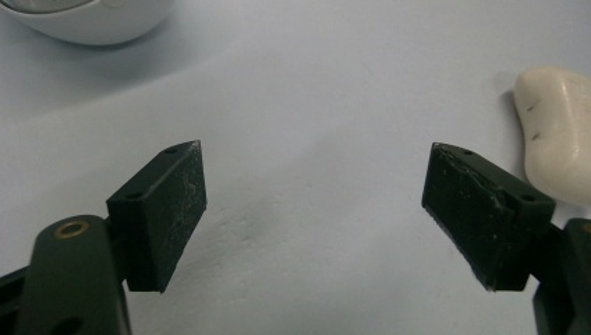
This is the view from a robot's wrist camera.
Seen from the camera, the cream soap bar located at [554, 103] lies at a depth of 18.1 cm.
